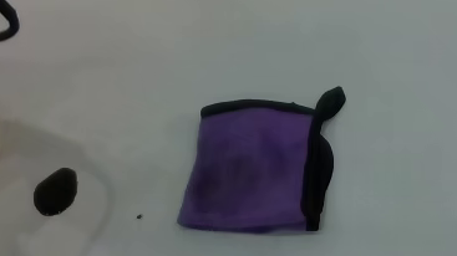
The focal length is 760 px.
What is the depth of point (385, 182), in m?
0.585
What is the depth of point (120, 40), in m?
0.686
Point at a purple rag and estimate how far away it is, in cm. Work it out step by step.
Location: (263, 169)
Edges: (197, 145), (332, 169)
Size in the image = √((332 − 197)² + (169 − 145)²) = 137 px
Physical size ≈ 11.4 cm
Depth = focal length × physical size / size in the image = 760 × 11.4 / 137 = 63.2 cm
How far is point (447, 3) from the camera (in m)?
0.667
